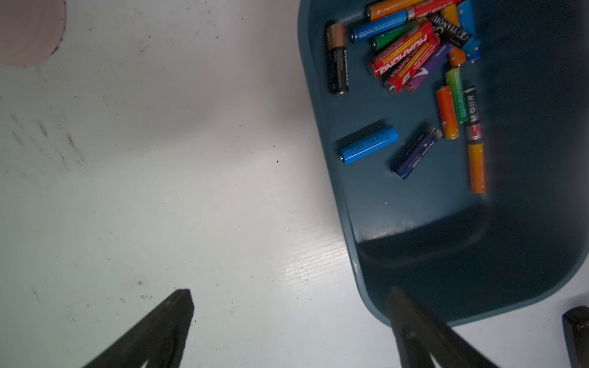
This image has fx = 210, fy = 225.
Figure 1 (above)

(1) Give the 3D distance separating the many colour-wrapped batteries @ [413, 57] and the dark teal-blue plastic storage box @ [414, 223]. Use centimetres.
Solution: 13.9
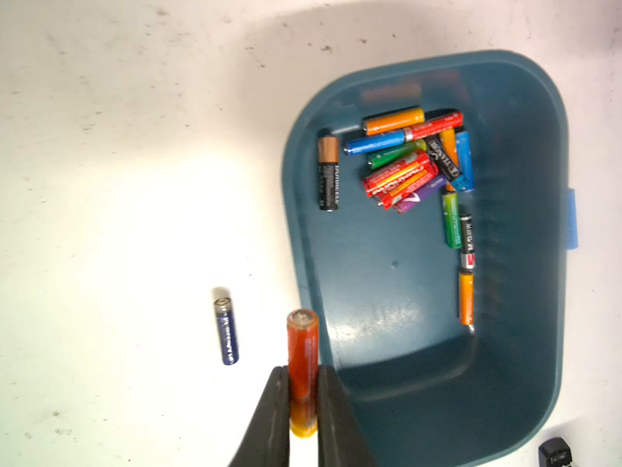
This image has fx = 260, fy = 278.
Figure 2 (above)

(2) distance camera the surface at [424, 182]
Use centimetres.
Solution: 19.5
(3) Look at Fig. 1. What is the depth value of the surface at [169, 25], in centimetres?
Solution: 17.1
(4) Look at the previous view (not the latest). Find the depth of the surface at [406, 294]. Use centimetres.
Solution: 8.5
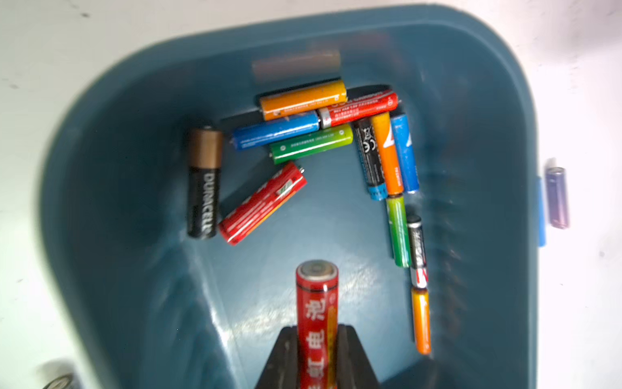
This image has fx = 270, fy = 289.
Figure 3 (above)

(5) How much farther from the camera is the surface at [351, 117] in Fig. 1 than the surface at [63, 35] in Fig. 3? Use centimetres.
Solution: 6.8
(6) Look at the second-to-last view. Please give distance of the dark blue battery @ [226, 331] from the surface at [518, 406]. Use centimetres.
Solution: 22.6
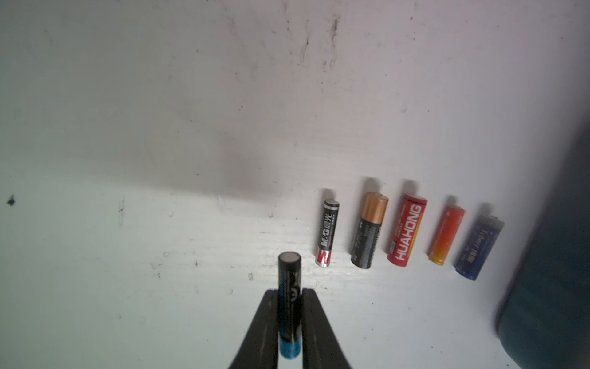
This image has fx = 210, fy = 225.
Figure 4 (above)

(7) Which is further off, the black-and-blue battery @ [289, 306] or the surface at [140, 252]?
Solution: surface at [140, 252]
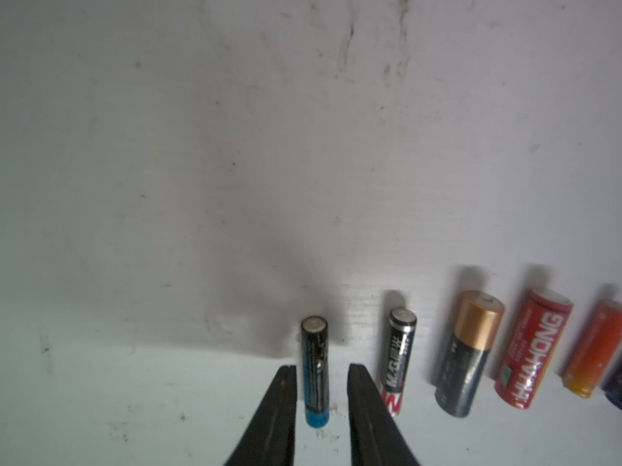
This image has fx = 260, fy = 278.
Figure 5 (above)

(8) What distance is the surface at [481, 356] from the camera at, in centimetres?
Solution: 9.4
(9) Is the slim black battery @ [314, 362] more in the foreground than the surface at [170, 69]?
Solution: no
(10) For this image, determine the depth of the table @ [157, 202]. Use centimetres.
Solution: 8.3
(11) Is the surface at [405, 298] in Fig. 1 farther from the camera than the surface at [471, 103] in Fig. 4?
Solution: no
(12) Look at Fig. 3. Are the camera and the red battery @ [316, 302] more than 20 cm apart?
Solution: no
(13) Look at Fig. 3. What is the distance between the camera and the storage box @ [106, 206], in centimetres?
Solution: 9.0
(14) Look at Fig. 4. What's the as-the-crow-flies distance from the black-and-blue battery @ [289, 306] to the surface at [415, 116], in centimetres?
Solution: 12.9
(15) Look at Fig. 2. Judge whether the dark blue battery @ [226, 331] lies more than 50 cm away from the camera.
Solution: no
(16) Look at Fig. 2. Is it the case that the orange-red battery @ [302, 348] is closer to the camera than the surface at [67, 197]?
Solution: yes
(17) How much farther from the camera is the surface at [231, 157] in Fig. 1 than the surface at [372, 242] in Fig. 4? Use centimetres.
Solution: 5.5
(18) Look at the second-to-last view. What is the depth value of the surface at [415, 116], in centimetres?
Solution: 13.3
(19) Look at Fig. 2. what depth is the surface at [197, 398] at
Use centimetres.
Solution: 21.8
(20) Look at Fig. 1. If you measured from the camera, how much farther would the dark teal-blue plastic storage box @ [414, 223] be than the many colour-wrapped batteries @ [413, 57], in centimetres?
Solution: 3.9
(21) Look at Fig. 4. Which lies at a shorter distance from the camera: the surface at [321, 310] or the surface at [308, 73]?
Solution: surface at [321, 310]
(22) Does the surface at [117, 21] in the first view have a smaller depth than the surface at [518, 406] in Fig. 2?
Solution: yes
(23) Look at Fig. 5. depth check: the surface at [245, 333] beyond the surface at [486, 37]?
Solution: yes
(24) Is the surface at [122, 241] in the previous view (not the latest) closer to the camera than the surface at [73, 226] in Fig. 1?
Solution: yes
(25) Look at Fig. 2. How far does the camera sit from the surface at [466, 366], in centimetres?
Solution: 23.8
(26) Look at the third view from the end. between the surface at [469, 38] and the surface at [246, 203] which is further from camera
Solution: surface at [246, 203]
